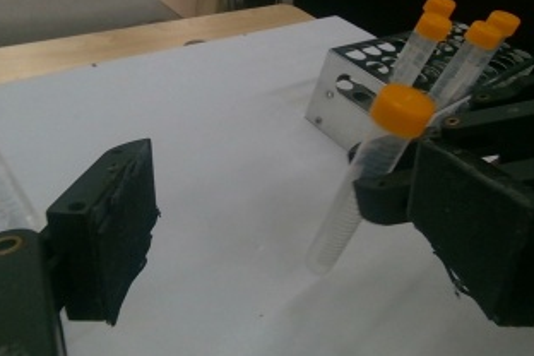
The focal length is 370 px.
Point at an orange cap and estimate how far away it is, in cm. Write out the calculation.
Pixel: (403, 108)
Endpoints: (377, 98), (426, 122)
Apparent size = √((426 - 377)² + (122 - 98)²) = 55 px
Physical size ≈ 2.0 cm
Distance = focal length · physical size / apparent size = 370 · 2.0 / 55 = 13.5 cm
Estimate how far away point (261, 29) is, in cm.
54.6
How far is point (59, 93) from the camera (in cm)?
32.3
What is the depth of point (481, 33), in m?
0.252
